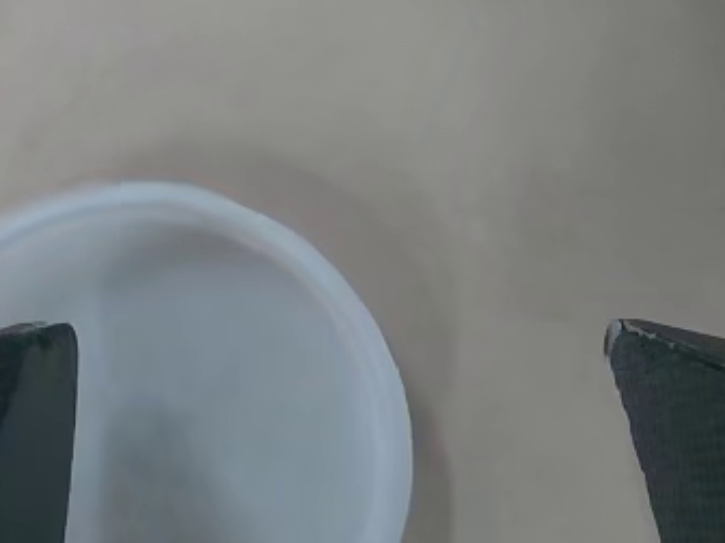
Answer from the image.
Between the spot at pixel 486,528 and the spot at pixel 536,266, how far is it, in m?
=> 0.037 meters
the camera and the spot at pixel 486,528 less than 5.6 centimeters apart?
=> No
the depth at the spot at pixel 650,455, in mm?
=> 97 millimeters
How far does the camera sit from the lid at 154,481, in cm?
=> 10.6 centimeters
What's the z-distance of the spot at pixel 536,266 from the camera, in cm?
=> 12.3 centimeters
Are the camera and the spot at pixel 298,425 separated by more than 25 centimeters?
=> No
